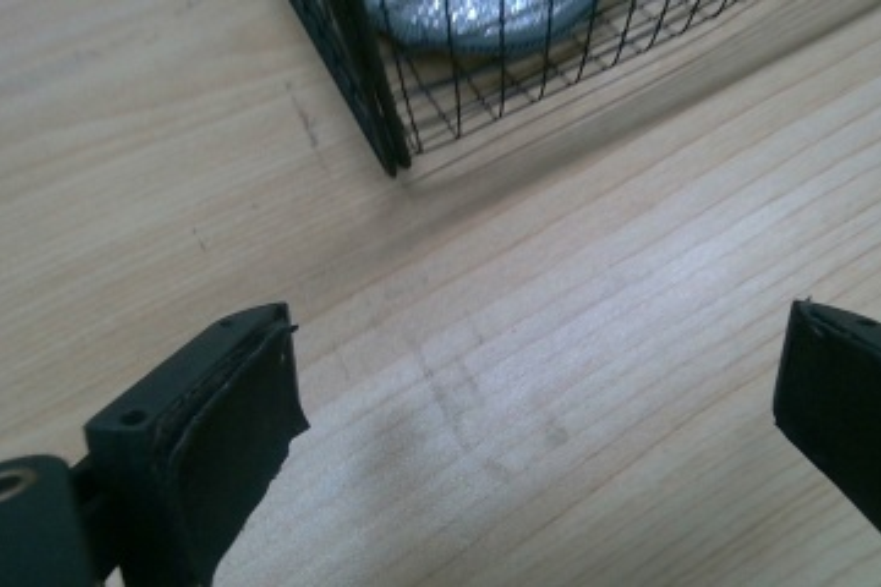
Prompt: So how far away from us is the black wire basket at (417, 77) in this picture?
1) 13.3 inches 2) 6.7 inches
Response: 2)

